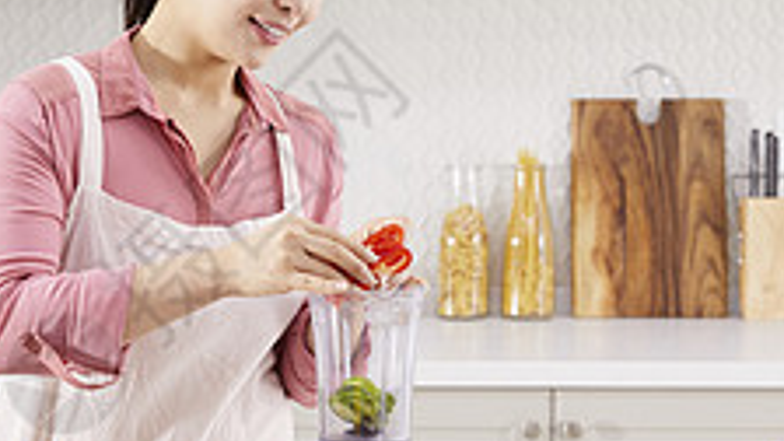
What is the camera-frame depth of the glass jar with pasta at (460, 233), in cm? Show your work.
Edge pixels: (464, 164), (463, 320)
True size parallel to the image plane ≈ 31.9 cm
Size in the image = √((464 - 463)² + (320 - 164)²) = 156 px
Focal length ≈ 1810 px
Depth = focal length · true size / size in the image = 1810 · 31.9 / 156 = 370.1 cm
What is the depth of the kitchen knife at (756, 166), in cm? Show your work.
Edge pixels: (756, 128), (754, 196)
True size parallel to the image plane ≈ 14.1 cm
Size in the image = √((756 - 754)² + (196 - 128)²) = 68 px
Depth = focal length · true size / size in the image = 1810 · 14.1 / 68 = 375.3 cm
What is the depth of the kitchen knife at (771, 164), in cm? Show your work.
Edge pixels: (770, 129), (770, 198)
True size parallel to the image plane ≈ 13.9 cm
Size in the image = 198 - 129 = 69 px
Depth = focal length · true size / size in the image = 1810 · 13.9 / 69 = 364.6 cm
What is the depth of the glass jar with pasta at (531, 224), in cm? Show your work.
Edge pixels: (528, 151), (528, 319)
True size parallel to the image plane ≈ 34.5 cm
Size in the image = 319 - 151 = 168 px
Depth = focal length · true size / size in the image = 1810 · 34.5 / 168 = 371.7 cm
